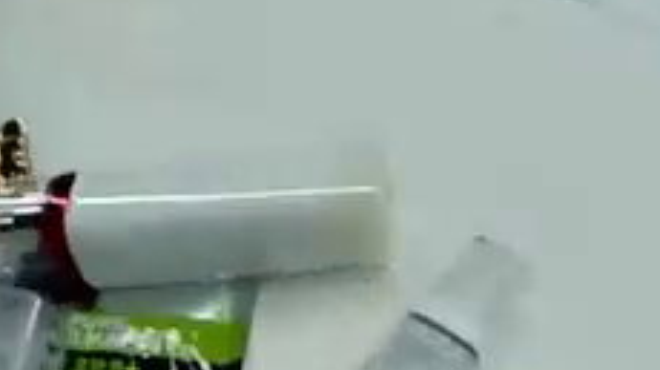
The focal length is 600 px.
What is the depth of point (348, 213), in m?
0.207
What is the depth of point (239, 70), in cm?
32.7
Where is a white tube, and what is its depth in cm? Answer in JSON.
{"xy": [265, 213], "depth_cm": 20.7}
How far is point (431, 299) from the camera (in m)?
0.188
